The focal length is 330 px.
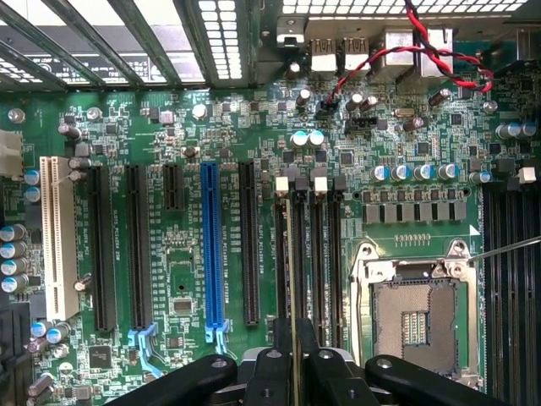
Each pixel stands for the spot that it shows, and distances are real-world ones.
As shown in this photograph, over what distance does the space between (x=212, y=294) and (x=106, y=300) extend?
0.059m

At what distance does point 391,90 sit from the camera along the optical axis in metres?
0.193

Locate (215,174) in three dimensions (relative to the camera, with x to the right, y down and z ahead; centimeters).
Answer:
(-3.0, -1.8, 18.2)

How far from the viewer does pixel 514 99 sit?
19.7cm

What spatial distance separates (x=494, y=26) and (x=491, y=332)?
17.1 cm

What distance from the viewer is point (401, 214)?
19.1 centimetres

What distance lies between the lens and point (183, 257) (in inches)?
7.46

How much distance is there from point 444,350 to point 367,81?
16.5cm

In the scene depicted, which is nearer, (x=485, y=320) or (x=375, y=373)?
(x=375, y=373)

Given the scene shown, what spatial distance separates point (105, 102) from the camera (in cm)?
18.5

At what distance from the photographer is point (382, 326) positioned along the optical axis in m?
0.194

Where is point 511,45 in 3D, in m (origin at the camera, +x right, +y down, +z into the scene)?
(0.129, -0.086, 0.175)

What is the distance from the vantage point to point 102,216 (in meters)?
0.184

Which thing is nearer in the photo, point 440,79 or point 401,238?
point 440,79

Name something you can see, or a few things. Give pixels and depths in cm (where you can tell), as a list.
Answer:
- red-black twisted wire [423,51]
- ram [294,337]
- bare CPU socket [416,317]: 19.5 cm

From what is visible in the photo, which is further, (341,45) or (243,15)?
(341,45)

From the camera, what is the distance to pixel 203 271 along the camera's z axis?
0.190 meters
